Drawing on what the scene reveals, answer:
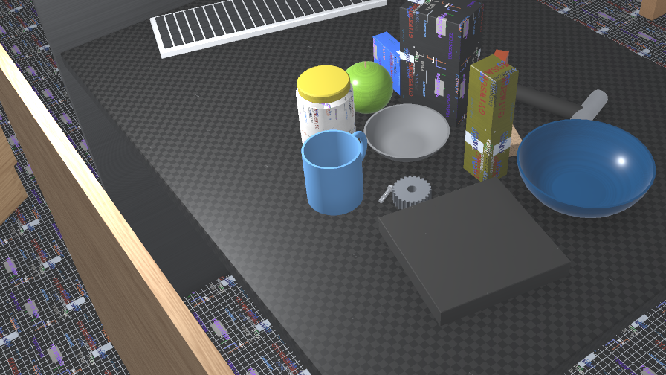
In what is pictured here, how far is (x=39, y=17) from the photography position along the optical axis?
1.377 meters

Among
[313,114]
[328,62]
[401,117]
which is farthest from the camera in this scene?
[328,62]

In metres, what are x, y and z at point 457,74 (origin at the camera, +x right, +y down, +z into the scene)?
(0.181, -0.165, 1.124)

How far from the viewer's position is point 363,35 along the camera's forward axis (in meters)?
1.399

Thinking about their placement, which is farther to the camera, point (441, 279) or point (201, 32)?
point (201, 32)

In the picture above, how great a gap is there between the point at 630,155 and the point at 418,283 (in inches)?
14.35

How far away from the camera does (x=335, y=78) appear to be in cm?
111.4

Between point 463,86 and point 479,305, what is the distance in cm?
37.0

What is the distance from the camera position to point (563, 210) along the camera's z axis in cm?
99.5

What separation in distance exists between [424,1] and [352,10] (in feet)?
1.144

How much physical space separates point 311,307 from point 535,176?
0.371 m

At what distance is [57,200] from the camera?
1331 mm

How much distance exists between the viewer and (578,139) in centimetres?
110.5

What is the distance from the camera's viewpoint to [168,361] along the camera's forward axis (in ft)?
3.174

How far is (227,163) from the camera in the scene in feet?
3.835

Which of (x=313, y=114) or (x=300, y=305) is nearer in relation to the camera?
(x=300, y=305)

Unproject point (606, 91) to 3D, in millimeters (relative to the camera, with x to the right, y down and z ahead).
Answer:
(436, -152, 1231)
